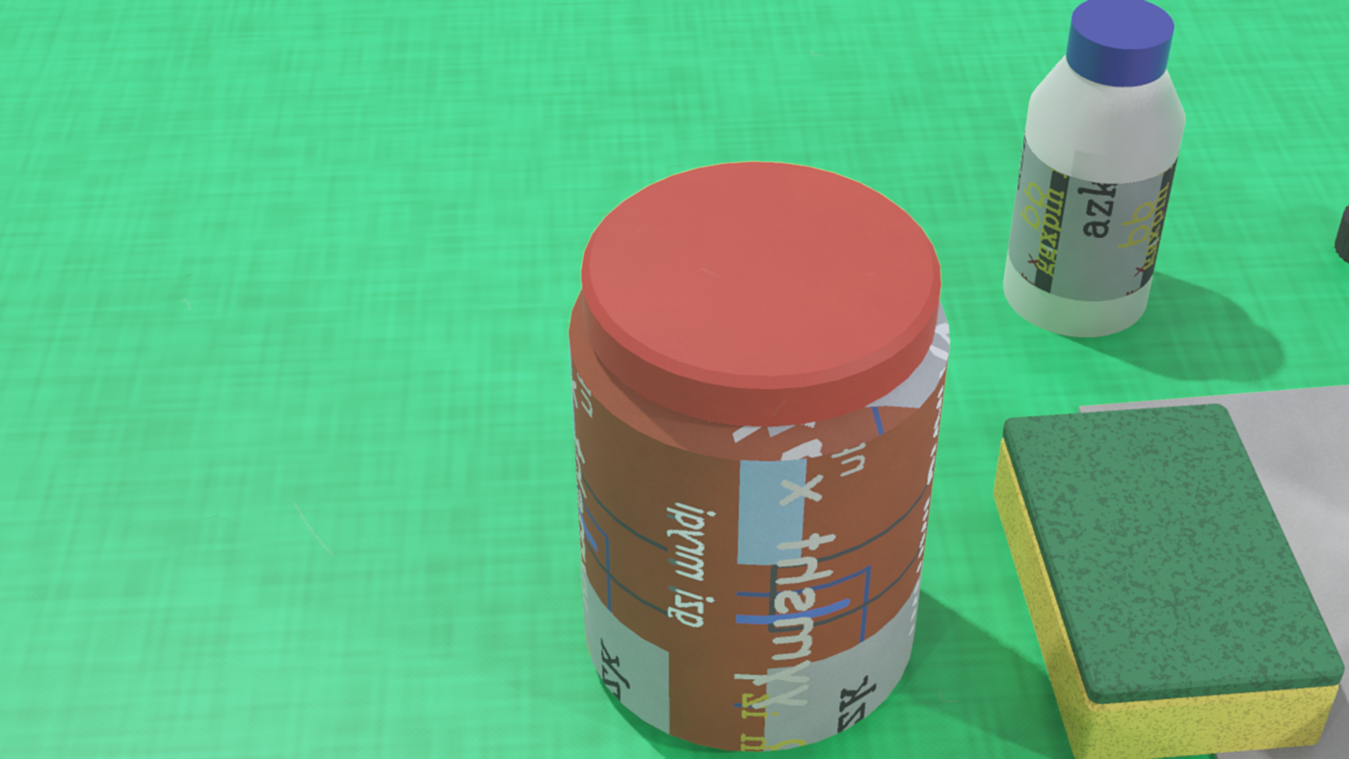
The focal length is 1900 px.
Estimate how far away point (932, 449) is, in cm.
44.8
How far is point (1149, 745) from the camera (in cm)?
47.9
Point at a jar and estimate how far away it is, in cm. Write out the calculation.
Location: (754, 449)
Opposite edges: (575, 466), (937, 446)
Apparent span = sqrt((937 - 575)^2 + (466 - 446)^2) = 363 px
Real span ≈ 8.6 cm
Depth = focal length * real span / apparent span = 1900 * 8.6 / 363 = 45.0 cm
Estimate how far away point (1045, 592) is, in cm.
50.0
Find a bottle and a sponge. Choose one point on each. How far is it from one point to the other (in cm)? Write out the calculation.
Bottle: pixel (1096, 173), depth ≈ 56.8 cm
Sponge: pixel (1162, 585), depth ≈ 48.8 cm
Offset across the image ≈ 11.4 cm
Depth offset = 56.8 - 48.8 = 8.0 cm
Distance = sqrt(offset across the image^2 + depth offset^2) = sqrt(11.4^2 + 8.0^2) = 13.9 cm
